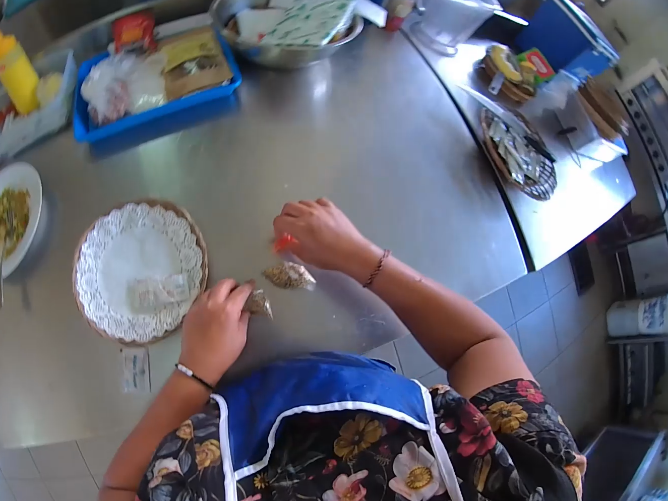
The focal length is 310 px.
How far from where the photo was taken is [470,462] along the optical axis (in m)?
0.158

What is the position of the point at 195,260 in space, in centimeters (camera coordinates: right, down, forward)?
(-19.2, 1.1, 40.5)

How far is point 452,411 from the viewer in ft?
0.683

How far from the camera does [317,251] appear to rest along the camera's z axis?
0.388 m

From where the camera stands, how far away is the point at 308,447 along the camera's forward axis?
0.201 metres

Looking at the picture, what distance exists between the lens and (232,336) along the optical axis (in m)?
0.334

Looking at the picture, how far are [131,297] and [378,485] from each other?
398 mm

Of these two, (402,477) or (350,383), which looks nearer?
(402,477)

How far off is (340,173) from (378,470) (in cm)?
61.8

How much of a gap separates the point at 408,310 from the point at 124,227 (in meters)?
0.420

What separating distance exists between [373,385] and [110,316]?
1.234 feet

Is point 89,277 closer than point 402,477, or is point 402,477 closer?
point 402,477

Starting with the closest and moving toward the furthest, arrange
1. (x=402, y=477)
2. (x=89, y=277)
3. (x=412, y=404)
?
(x=402, y=477) < (x=412, y=404) < (x=89, y=277)

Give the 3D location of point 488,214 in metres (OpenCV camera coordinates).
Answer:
(0.316, -0.078, 0.580)

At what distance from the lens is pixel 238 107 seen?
557 millimetres

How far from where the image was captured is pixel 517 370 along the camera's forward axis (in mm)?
256

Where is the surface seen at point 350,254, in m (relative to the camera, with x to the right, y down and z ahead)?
(0.020, 0.005, 0.378)

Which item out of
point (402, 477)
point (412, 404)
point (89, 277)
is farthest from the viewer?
point (89, 277)

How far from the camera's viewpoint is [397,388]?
0.233 metres

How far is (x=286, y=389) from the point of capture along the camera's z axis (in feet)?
0.804

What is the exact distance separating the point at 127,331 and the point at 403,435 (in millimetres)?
382

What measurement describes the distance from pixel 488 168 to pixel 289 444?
2.151 ft
